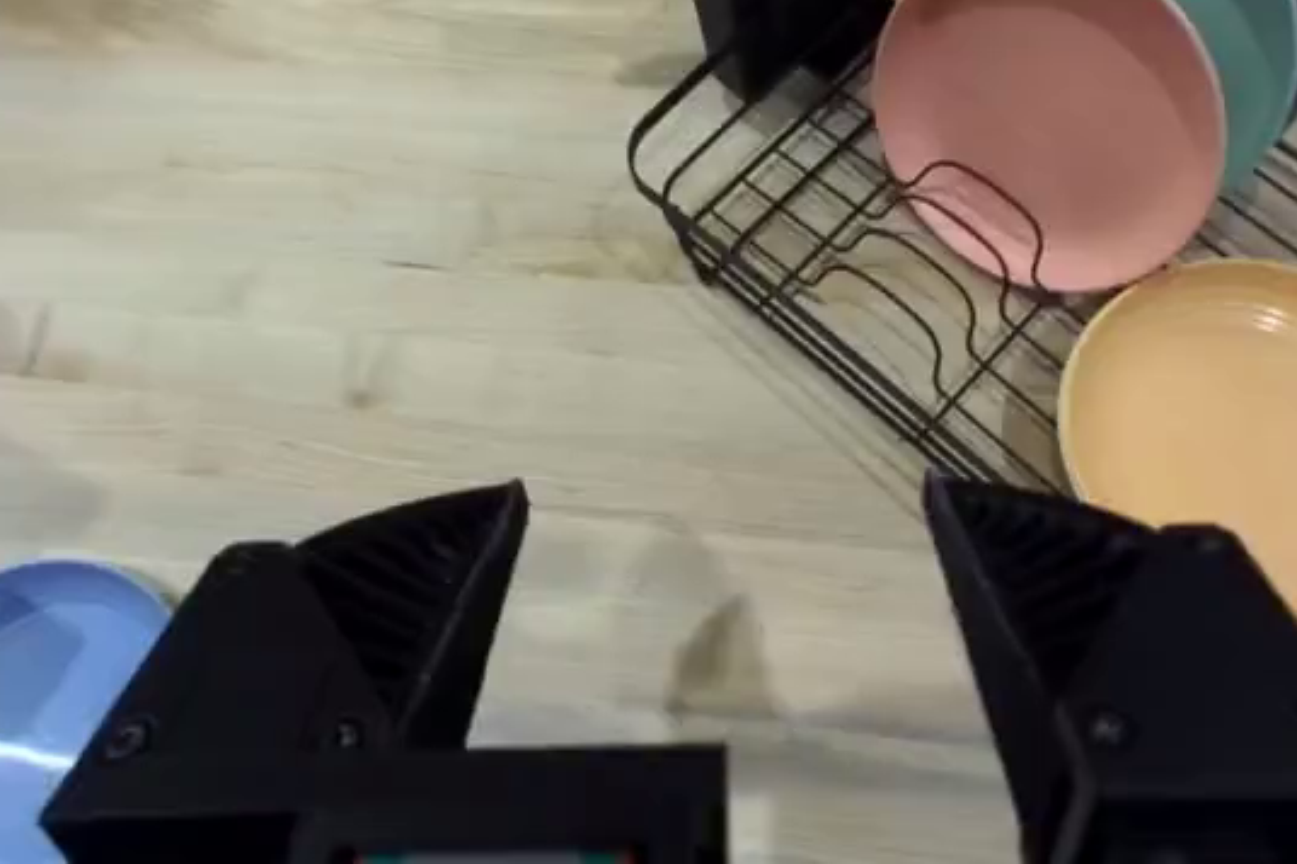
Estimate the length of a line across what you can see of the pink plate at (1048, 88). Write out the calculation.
Real size ≈ 16.6 cm
Opposite edges: (884, 141), (1223, 141)
Size in the image = 1223 − 884 = 339 px
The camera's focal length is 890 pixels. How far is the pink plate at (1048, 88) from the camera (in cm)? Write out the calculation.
Depth = focal length × real size / size in the image = 890 × 16.6 / 339 = 43.6 cm
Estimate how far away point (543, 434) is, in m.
0.478
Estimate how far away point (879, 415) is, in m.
0.467
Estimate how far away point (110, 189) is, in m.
0.543
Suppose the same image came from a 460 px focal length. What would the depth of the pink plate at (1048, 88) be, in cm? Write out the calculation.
Depth = focal length × real size / size in the image = 460 × 16.6 / 339 = 22.5 cm
